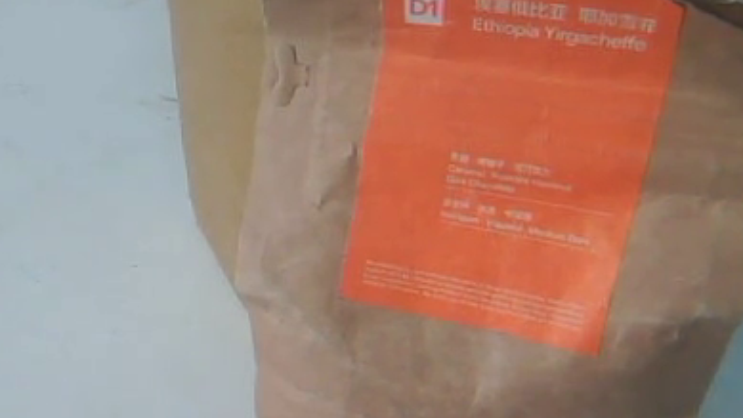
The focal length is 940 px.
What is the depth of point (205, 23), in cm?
37.6
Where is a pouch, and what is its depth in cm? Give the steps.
Location: (505, 298)
Edges: (237, 254), (738, 322)
Size in the image = √((738 − 237)² + (322 − 254)²) = 506 px
Physical size ≈ 13.5 cm
Distance from the camera = focal length × physical size / size in the image = 940 × 13.5 / 506 = 25.1 cm
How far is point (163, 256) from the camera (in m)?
0.456
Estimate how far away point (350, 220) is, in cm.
26.0
